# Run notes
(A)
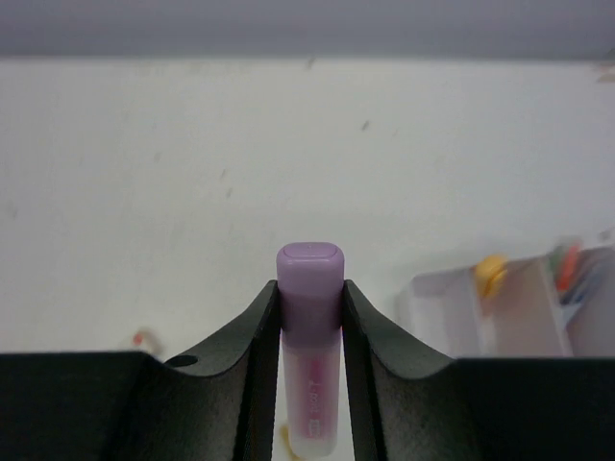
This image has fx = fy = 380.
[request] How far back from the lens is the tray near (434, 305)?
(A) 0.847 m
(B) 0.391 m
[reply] (B) 0.391 m
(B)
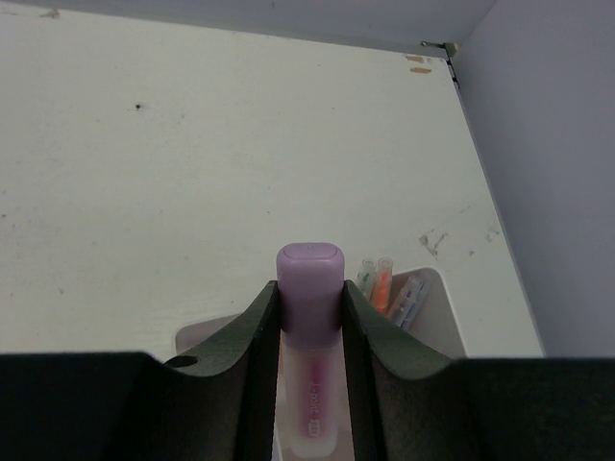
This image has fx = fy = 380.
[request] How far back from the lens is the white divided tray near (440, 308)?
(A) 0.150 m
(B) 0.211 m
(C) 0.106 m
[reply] (B) 0.211 m
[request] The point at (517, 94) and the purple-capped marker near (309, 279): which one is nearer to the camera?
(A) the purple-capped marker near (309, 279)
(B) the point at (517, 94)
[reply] (A) the purple-capped marker near (309, 279)
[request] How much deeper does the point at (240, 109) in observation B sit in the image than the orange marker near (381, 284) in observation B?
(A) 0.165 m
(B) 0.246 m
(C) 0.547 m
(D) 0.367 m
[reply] (A) 0.165 m
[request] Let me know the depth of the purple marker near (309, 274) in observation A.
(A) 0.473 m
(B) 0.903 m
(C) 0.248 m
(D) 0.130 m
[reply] (D) 0.130 m
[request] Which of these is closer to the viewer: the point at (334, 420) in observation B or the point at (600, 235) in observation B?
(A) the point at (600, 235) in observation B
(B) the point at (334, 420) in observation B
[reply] (B) the point at (334, 420) in observation B
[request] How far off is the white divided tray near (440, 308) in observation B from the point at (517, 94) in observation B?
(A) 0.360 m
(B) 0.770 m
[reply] (A) 0.360 m
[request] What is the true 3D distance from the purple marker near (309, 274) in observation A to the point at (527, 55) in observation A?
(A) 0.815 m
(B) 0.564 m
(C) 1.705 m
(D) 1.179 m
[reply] (B) 0.564 m
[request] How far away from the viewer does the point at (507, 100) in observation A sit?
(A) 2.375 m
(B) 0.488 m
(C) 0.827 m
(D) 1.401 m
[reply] (B) 0.488 m
